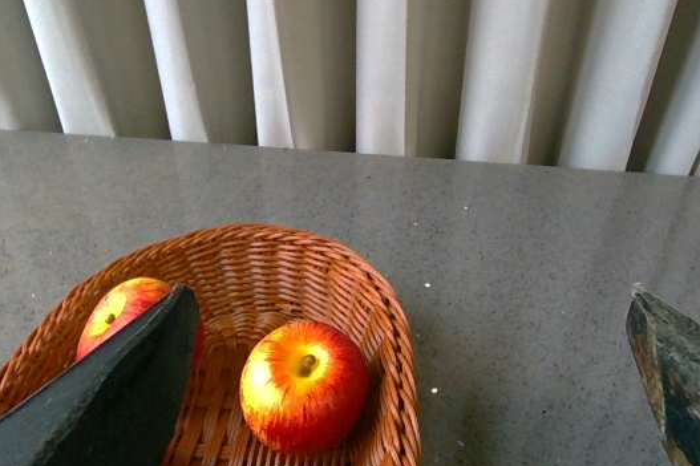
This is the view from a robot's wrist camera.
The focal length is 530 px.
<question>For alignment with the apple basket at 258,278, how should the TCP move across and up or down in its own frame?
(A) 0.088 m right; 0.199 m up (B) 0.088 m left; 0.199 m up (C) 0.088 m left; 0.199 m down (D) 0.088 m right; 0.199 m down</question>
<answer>C</answer>
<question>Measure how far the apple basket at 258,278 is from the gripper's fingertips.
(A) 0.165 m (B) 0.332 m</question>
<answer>B</answer>
